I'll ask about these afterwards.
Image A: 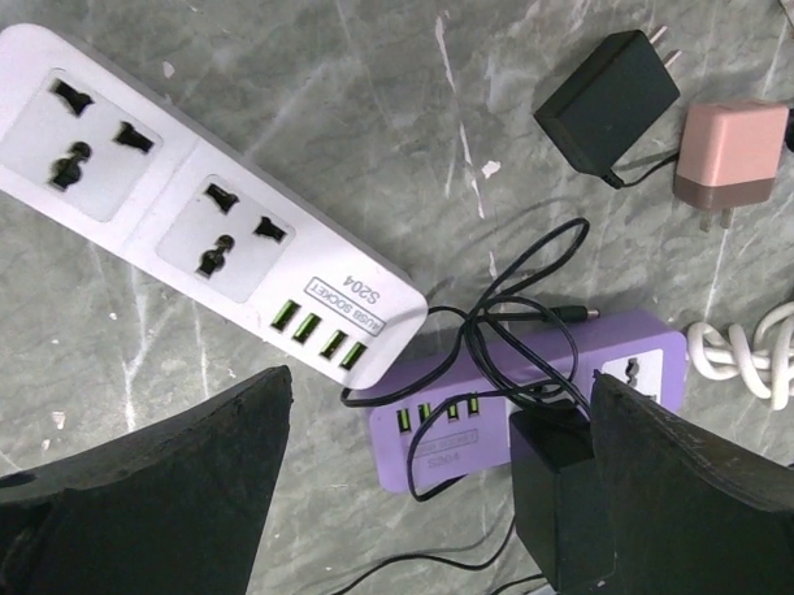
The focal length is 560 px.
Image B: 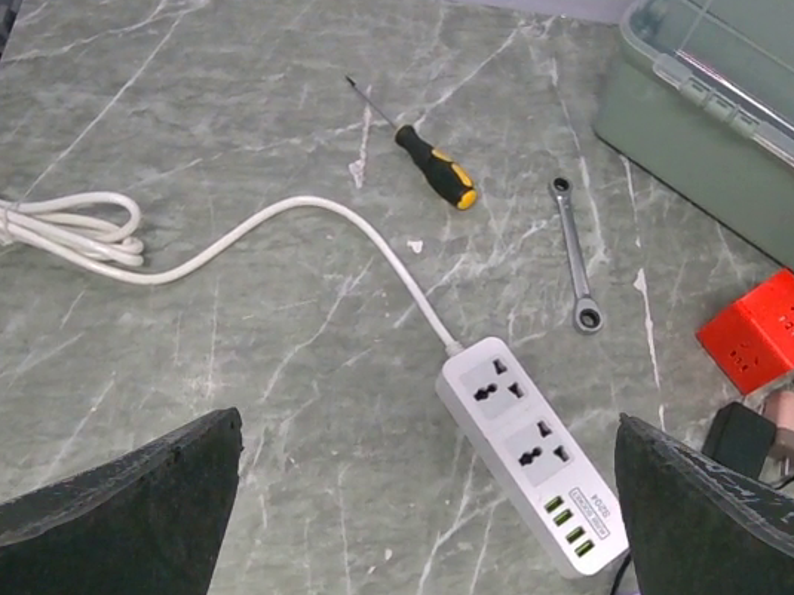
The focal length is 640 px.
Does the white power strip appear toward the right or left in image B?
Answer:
right
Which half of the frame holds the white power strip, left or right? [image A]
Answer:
left
